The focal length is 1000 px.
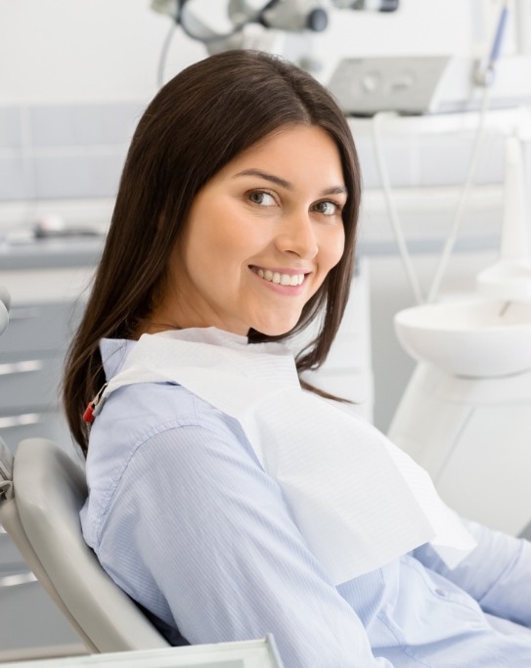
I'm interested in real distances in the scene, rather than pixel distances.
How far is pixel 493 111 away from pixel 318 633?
186 cm

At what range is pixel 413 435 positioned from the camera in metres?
2.03

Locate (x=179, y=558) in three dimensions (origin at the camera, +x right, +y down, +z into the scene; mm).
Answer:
(-73, 192, 854)

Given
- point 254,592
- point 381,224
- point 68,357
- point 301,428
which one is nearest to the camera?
point 254,592

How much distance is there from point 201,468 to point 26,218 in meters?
2.21

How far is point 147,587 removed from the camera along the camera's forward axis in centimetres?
92

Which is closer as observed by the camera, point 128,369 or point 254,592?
point 254,592

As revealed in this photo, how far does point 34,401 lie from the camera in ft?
7.75

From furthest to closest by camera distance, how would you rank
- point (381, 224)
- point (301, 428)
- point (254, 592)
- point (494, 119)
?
point (381, 224) > point (494, 119) > point (301, 428) > point (254, 592)

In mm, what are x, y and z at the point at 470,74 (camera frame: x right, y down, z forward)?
(522, -658, 2545)

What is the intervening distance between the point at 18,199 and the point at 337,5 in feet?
3.76

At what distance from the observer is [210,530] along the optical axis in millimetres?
851

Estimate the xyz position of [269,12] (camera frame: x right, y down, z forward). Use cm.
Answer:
(1, -80, 248)

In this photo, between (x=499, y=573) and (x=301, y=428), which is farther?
(x=499, y=573)

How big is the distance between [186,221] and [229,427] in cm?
27

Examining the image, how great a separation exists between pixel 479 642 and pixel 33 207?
2.21m

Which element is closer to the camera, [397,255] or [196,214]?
[196,214]

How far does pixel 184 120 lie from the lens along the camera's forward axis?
108 centimetres

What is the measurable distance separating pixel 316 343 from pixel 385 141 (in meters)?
1.79

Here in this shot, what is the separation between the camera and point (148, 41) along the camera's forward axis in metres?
2.93

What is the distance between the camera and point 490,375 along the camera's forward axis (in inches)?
74.4

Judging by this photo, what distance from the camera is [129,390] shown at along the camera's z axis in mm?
1000

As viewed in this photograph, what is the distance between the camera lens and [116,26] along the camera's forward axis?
2.92 meters
